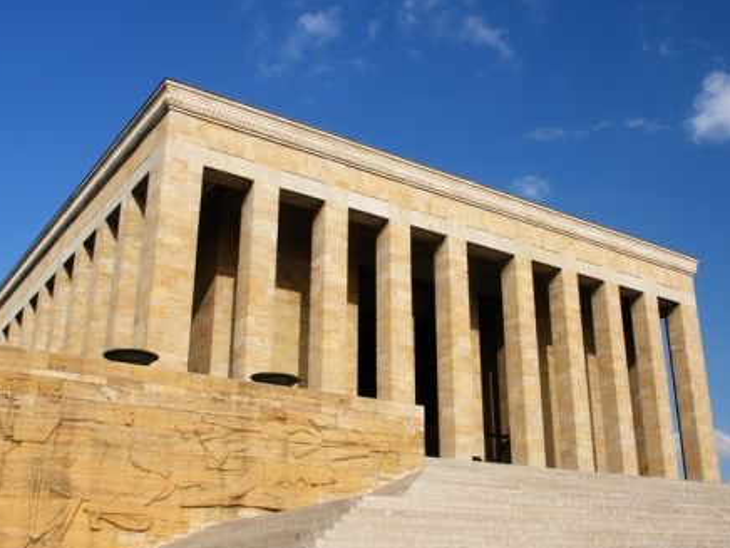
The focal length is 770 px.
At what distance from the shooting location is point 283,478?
1428cm

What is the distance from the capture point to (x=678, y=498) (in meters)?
16.6

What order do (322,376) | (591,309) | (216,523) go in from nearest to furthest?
(216,523), (322,376), (591,309)

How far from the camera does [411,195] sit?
77.6 feet

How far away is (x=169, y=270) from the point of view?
18.8 meters

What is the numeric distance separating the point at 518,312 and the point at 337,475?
11188 millimetres

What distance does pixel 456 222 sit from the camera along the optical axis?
2422 centimetres

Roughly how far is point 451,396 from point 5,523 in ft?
42.5

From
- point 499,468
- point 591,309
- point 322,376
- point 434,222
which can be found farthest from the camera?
point 591,309

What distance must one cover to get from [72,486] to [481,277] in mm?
18009

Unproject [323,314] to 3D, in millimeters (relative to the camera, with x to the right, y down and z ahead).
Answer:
(-1079, 1071, 20693)

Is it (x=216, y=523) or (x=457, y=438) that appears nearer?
(x=216, y=523)

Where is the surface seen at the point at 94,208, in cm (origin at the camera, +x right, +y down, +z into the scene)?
(-829, -202, 2425)

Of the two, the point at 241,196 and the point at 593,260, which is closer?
the point at 241,196

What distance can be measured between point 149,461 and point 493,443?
17.3 m

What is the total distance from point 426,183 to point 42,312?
1406cm

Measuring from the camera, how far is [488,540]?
9.55m

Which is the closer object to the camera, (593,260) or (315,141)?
(315,141)

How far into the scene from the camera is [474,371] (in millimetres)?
25169

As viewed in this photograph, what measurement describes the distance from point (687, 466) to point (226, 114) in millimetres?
20171

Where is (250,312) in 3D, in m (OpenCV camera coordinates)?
(-2.83, 0.95, 19.38)

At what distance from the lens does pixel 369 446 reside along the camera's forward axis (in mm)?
15359

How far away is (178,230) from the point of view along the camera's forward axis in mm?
19253
